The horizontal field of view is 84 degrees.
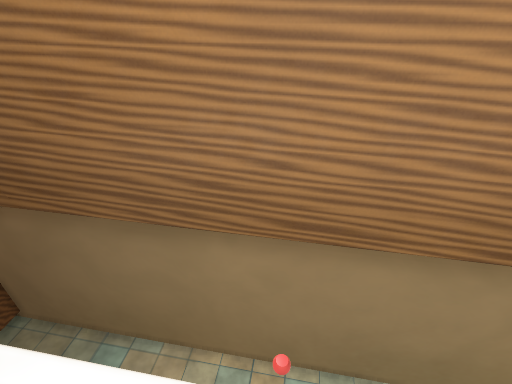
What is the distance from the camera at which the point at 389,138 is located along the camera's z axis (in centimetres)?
67.2

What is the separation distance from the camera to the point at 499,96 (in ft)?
1.928

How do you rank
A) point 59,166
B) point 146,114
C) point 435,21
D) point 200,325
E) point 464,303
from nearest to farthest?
point 435,21, point 146,114, point 59,166, point 464,303, point 200,325

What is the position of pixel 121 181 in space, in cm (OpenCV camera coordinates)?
(-42.0, -3.3, 88.6)

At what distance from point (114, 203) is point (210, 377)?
3.174ft

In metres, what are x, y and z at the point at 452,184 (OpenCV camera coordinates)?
(0.488, -0.019, 0.705)

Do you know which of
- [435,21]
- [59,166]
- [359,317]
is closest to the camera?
[435,21]

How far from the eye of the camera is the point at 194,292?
3.981 ft

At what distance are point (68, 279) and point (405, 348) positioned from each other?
1.520 m

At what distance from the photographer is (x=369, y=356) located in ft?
4.059

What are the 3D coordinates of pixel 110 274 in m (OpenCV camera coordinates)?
(-0.642, 0.364, 1.251)

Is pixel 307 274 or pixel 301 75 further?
pixel 307 274

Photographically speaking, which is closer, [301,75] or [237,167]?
[301,75]

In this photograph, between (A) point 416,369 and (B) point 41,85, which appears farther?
(A) point 416,369

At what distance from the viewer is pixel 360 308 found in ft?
3.558

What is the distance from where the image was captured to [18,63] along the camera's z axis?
73.6cm

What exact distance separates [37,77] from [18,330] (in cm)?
150.5

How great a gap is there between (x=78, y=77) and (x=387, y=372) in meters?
1.620

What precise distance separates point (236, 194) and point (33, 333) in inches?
60.48

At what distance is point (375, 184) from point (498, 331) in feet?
2.676

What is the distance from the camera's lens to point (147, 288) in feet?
4.127

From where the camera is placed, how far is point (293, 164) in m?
0.752

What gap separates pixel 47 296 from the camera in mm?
1446
